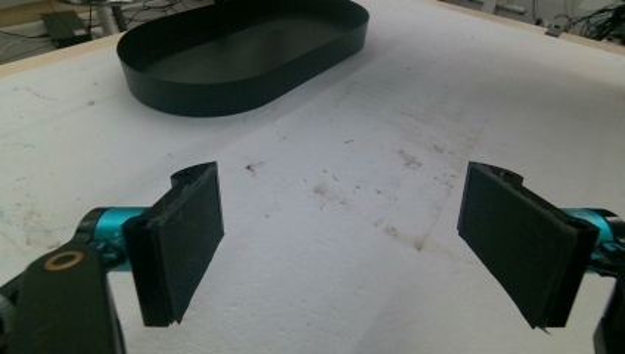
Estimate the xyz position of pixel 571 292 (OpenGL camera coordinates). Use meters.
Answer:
(0.055, -0.025, -0.068)

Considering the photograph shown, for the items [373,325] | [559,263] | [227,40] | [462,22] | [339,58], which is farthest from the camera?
[462,22]

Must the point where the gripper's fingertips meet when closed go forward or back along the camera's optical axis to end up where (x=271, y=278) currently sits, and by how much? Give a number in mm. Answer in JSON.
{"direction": "forward", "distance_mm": 48}

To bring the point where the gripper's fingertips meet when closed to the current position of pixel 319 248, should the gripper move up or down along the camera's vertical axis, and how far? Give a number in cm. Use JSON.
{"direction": "down", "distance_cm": 3.2}

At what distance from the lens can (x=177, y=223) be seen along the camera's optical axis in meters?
0.073

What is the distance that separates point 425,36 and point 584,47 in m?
0.270

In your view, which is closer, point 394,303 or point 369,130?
point 394,303

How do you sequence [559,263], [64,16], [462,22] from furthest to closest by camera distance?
[64,16] > [462,22] > [559,263]

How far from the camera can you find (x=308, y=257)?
0.173m

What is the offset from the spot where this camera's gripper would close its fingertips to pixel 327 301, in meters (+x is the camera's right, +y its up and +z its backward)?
(-0.002, -0.053, -0.041)

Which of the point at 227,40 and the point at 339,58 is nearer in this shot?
the point at 339,58

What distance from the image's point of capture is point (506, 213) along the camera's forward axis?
8.4 centimetres

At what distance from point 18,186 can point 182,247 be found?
191 mm

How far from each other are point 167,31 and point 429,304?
352mm

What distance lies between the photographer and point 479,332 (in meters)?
0.149

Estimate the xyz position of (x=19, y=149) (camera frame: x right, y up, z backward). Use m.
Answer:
(-0.202, 0.019, -0.219)

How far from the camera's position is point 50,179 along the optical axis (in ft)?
0.659

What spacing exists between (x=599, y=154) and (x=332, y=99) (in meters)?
0.237

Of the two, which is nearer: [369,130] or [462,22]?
[369,130]

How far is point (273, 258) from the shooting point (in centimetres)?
17.1

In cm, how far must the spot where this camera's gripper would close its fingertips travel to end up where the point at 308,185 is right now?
10.4

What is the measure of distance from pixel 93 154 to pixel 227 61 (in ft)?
0.576

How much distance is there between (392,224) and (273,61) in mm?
243

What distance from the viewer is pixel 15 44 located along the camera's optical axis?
73.39 inches

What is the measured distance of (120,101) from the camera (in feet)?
0.906

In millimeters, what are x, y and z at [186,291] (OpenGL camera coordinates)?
(-30, -27, -77)

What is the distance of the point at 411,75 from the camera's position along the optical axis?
0.365 m
